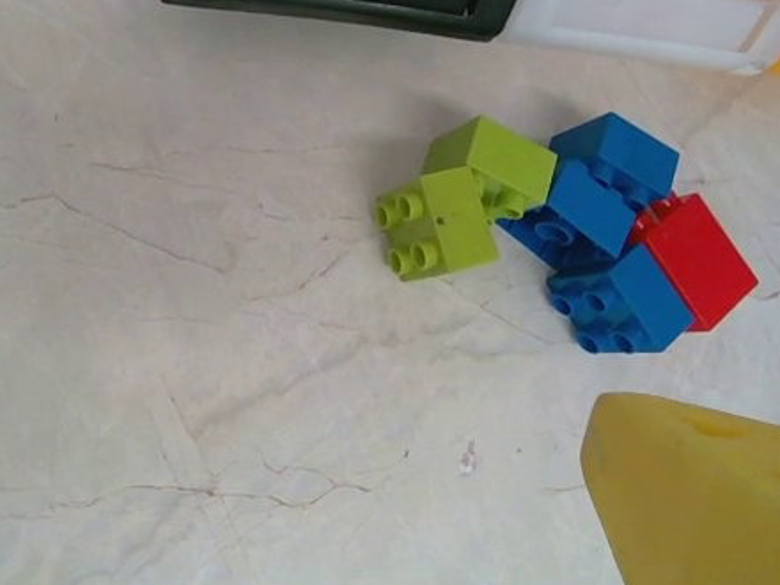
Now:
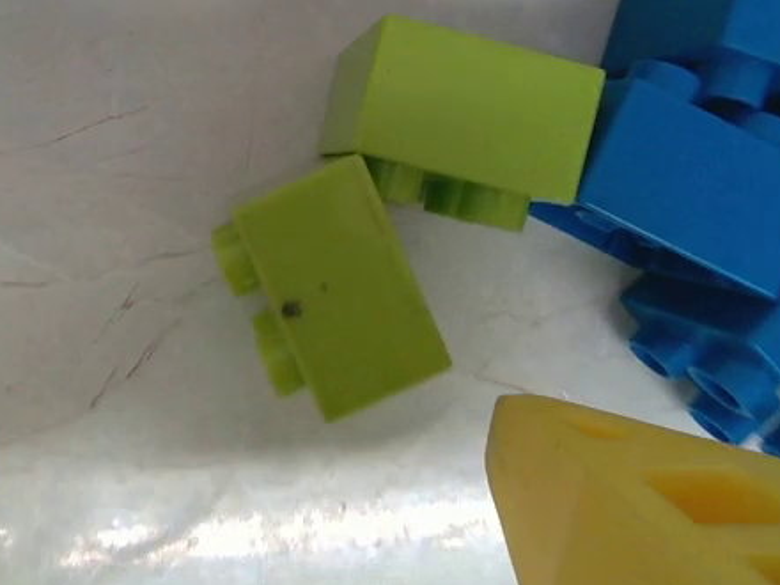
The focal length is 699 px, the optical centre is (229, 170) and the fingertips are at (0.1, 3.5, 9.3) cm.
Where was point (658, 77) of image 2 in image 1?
[575, 163]
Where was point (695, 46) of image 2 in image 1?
[587, 155]
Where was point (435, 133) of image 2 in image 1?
[497, 164]
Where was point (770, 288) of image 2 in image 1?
[615, 254]
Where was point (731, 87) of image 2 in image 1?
[600, 174]
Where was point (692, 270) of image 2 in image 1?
[584, 252]
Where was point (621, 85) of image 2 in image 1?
[562, 163]
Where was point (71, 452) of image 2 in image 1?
[288, 310]
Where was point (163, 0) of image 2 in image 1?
[357, 100]
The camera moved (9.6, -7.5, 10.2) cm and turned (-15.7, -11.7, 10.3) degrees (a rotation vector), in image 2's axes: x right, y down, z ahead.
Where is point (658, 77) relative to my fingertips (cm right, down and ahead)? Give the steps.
Same point in image 1: (575, 163)
Lens distortion: small
Corrected for the turn = (575, 163) rotated by (15.7, 11.7, -10.3) degrees = (777, -140)
Parallax in y = -140 - 77 = -217 px
Pixels from centre = -140 - 170 = -310 px
Depth = (focal length * move down - pixels from centre * move ahead) / parallax = (699 * (-7.5) - (-310) * 10.2) / (-217) = (-5242.5 - (-3162)) / (-217) = -2080.5 / (-217) = 9.6 cm
Right of the camera = (x - centre x) * depth / focal length = (658 - 229) * 9.6 / 699 = 5.9 cm
Down from the camera = (y - centre y) * depth / focal length = (77 - 170) * 9.6 / 699 = -1.3 cm
From the fingertips = (right, down, depth) - fingertips = (5.9, -1.3, 9.6) - (0.1, 3.5, 9.3) = (5.8, -4.8, 0.3) cm
Between the fingers? no
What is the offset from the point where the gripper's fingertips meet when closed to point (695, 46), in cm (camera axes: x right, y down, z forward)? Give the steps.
Same point in image 1: (587, 155)
Lens distortion: small
Corrected for the turn = (587, 155) rotated by (15.7, 11.7, -10.3) degrees = (793, -154)
Parallax in y = -154 - 46 = -200 px
Pixels from centre = -154 - 170 = -324 px
Depth = (focal length * move down - pixels from centre * move ahead) / parallax = (699 * (-7.5) - (-324) * 10.2) / (-200) = (-5242.5 - (-3304.8)) / (-200) = -1937.7 / (-200) = 9.7 cm
Right of the camera = (x - centre x) * depth / focal length = (695 - 229) * 9.7 / 699 = 6.5 cm
Down from the camera = (y - centre y) * depth / focal length = (46 - 170) * 9.7 / 699 = -1.7 cm
From the fingertips = (right, down, depth) - fingertips = (6.5, -1.7, 9.7) - (0.1, 3.5, 9.3) = (6.4, -5.2, 0.4) cm
Between the fingers? no
